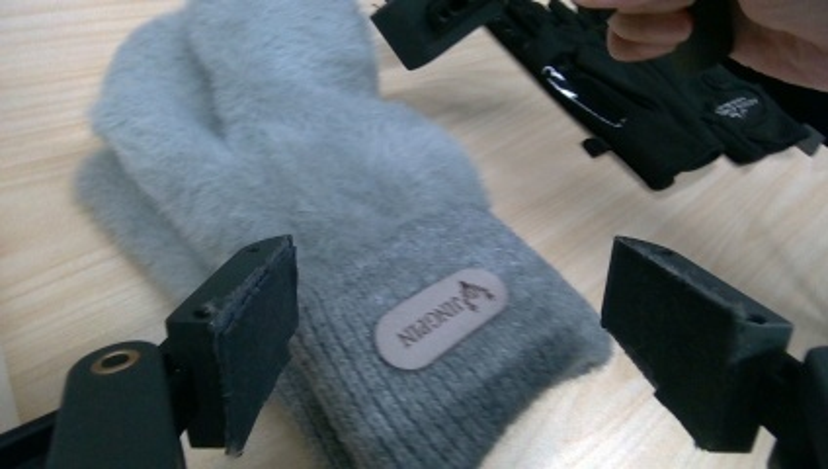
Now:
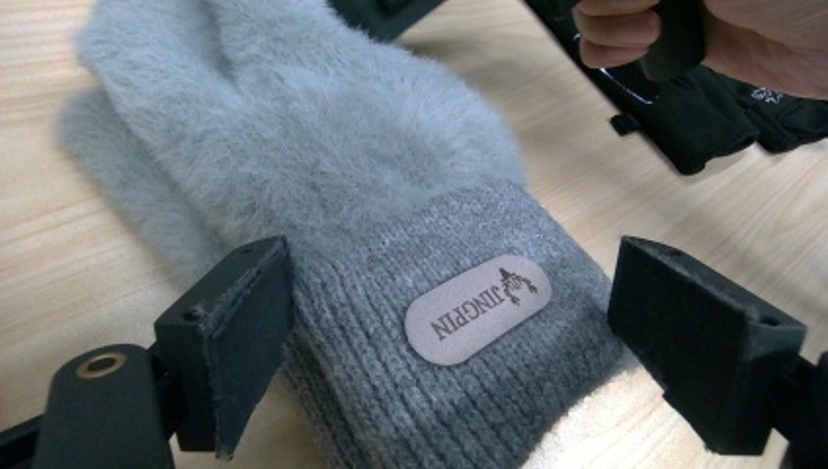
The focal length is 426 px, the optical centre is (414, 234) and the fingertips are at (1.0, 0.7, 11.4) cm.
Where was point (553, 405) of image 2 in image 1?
[513, 398]
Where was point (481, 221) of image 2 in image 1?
[445, 242]
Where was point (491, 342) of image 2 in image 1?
[452, 346]
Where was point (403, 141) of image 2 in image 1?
[371, 179]
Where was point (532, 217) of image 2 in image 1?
[493, 234]
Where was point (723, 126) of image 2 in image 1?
[689, 142]
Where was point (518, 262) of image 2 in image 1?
[477, 274]
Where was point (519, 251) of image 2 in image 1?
[480, 265]
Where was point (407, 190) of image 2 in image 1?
[376, 221]
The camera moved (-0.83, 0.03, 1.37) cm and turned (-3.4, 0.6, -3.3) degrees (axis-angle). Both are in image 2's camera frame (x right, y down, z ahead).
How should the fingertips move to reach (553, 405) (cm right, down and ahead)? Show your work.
Same point in image 1: (513, 398)
Lens distortion: small
Corrected for the turn = (513, 398) rotated by (3.4, -0.6, 3.3) degrees = (498, 374)
Parallax in x = 498 - 553 = -55 px
Pixels from centre = 498 - 414 = 84 px
Depth = (focal length * move right - pixels from centre * move ahead) / parallax = (426 * (-0.83) - 84 * 1.37) / (-55) = (-353.58 - 115.08) / (-55) = -468.66 / (-55) = 8.5 cm
Right of the camera = (x - centre x) * depth / focal length = (553 - 414) * 8.5 / 426 = 2.8 cm
Down from the camera = (y - centre y) * depth / focal length = (405 - 234) * 8.5 / 426 = 3.4 cm
From the fingertips = (right, down, depth) - fingertips = (2.8, 3.4, 8.5) - (1.0, 0.7, 11.4) = (1.8, 2.7, -2.9) cm
Between the fingers? maybe
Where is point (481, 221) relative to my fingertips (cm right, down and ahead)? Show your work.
Same point in image 1: (445, 242)
Lens distortion: small
Corrected for the turn = (445, 242) rotated by (3.4, -0.6, 3.3) degrees = (441, 218)
Parallax in x = 441 - 481 = -40 px
Pixels from centre = 441 - 414 = 27 px
Depth = (focal length * move right - pixels from centre * move ahead) / parallax = (426 * (-0.83) - 27 * 1.37) / (-40) = (-353.58 - 36.99) / (-40) = -390.57 / (-40) = 9.8 cm
Right of the camera = (x - centre x) * depth / focal length = (481 - 414) * 9.8 / 426 = 1.5 cm
Down from the camera = (y - centre y) * depth / focal length = (221 - 234) * 9.8 / 426 = -0.3 cm
From the fingertips = (right, down, depth) - fingertips = (1.5, -0.3, 9.8) - (1.0, 0.7, 11.4) = (0.5, -1.0, -1.6) cm
Between the fingers? maybe
